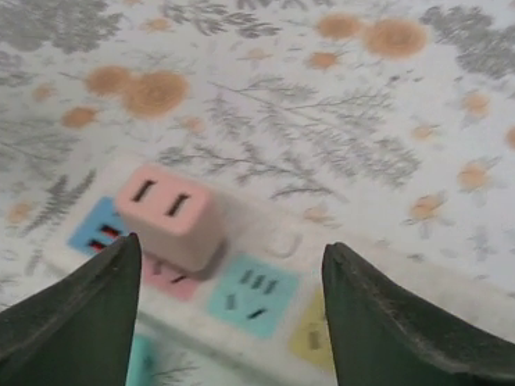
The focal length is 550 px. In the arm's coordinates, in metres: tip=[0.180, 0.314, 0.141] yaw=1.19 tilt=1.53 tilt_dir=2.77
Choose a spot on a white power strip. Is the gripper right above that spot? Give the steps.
White power strip: pixel (271, 303)
Going straight down, the gripper lands at: (269, 376)
Error right in the image: about 0.002 m
Error up in the image: about 0.032 m
Image right, in the arm's axes = (cos(yaw), sin(yaw)) = (cos(1.19), sin(1.19)) = (0.372, 0.928)
Image up, in the arm's axes = (-sin(yaw), cos(yaw)) = (-0.928, 0.372)
Move = error right * image right + error up * image up = 0.002 * (0.372, 0.928) + 0.032 * (-0.928, 0.372) = (-0.029, 0.014) m
New position = tip + move = (0.180, 0.314) + (-0.029, 0.014) = (0.151, 0.328) m
Length of the move = sqrt((-0.029)^2 + 0.014^2) = 0.032 m
Lined up (within 0.02 m)? 0.032 >= 0.02, so no
